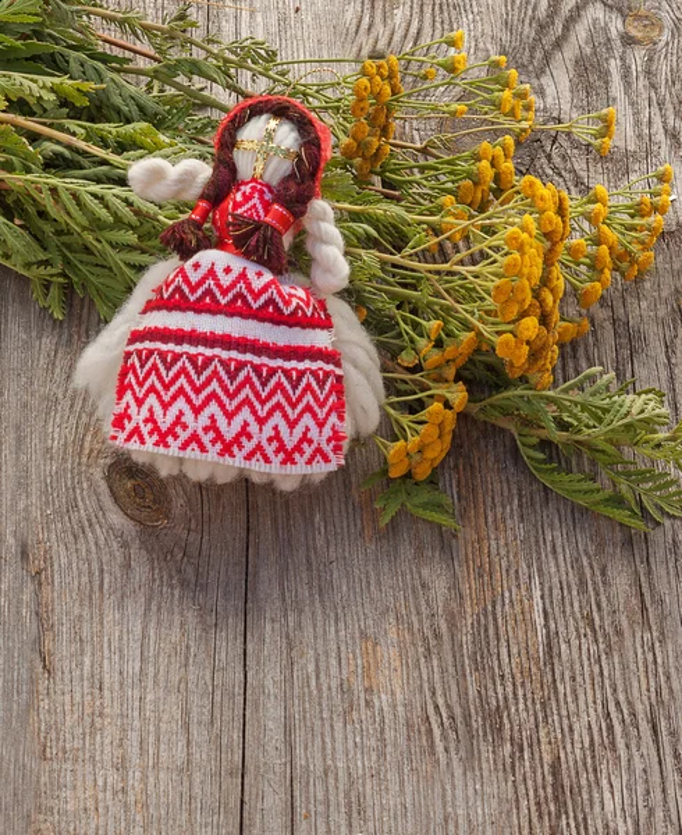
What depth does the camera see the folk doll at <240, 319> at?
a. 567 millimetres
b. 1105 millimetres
a

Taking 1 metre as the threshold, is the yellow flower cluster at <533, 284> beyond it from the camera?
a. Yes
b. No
b

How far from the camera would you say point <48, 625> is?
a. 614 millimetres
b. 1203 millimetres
a

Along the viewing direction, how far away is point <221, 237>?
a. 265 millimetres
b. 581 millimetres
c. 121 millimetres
b

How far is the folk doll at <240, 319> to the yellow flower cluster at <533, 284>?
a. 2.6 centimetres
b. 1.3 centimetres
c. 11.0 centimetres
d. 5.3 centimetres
c

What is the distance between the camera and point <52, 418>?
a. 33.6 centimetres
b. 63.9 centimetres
b

